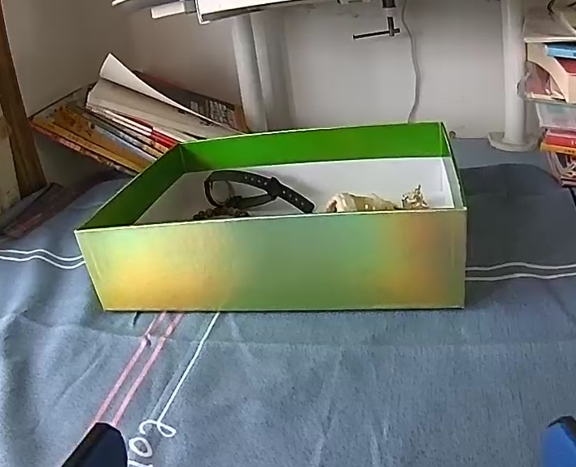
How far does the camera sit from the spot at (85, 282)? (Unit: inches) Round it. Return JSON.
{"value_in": 17}

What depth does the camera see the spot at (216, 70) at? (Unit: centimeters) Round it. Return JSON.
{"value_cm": 73}

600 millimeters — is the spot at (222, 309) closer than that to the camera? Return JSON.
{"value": true}

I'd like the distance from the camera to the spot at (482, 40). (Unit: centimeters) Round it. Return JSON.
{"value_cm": 61}

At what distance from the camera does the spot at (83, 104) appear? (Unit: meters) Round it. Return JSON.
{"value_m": 0.65}

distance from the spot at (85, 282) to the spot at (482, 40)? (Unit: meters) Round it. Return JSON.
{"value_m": 0.56}

